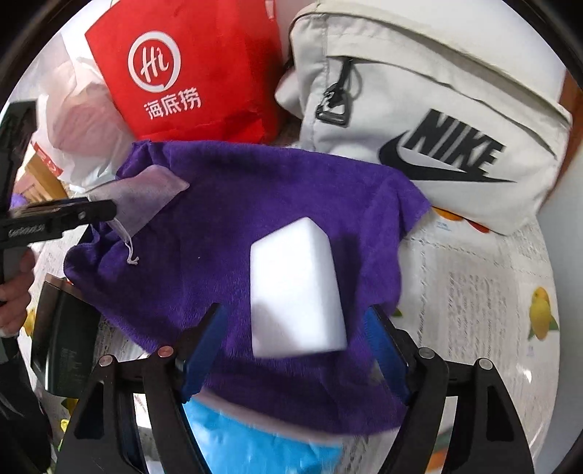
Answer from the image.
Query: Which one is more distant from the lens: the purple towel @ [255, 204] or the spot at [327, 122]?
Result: The purple towel @ [255, 204].
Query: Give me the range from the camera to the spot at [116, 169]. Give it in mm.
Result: Around 269mm.
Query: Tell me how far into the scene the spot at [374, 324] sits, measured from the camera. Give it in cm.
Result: Around 9.6cm.
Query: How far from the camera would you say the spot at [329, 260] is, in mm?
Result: Around 135mm.
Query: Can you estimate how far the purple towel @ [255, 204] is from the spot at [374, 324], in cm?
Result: Around 15.9cm.
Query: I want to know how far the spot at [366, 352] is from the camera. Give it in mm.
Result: Around 114mm.
